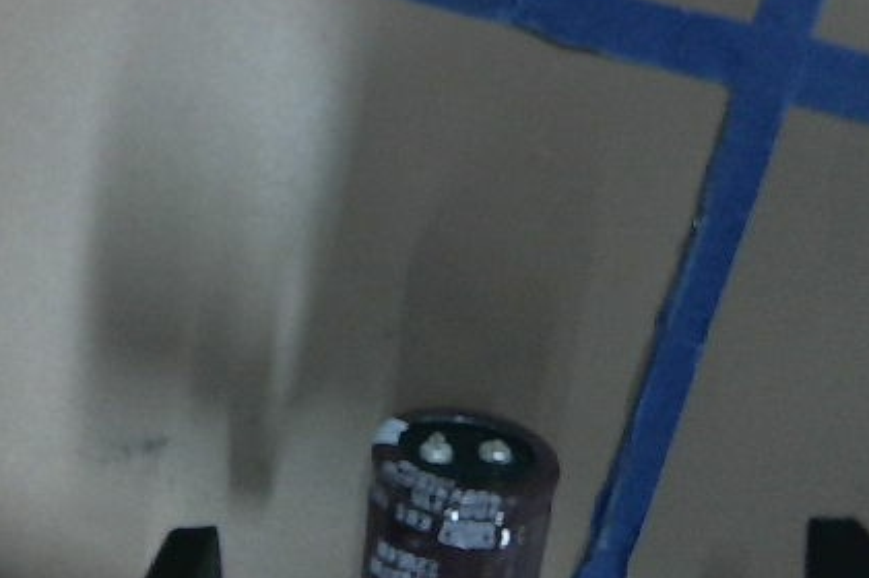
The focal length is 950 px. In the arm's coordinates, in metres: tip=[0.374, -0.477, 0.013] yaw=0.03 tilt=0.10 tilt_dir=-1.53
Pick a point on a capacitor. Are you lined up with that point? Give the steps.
Capacitor: pixel (457, 558)
Going straight down, the gripper lands at: (504, 544)
Gap right in the image: about -0.008 m
Gap up in the image: about 0.009 m
Image right, in the arm's axes = (cos(yaw), sin(yaw)) = (cos(0.03), sin(0.03)) = (1.000, 0.030)
Image up, in the arm's axes = (-sin(yaw), cos(yaw)) = (-0.030, 1.000)
Move = gap right * image right + gap up * image up = -0.008 * (1.000, 0.030) + 0.009 * (-0.030, 1.000) = (-0.008, 0.009) m
Target = tip + move = (0.374, -0.477) + (-0.008, 0.009) = (0.366, -0.468) m
Distance to move = sqrt((-0.008)^2 + 0.009^2) = 0.012 m
Lined up (within 0.02 m)? 0.012 < 0.02, so yes
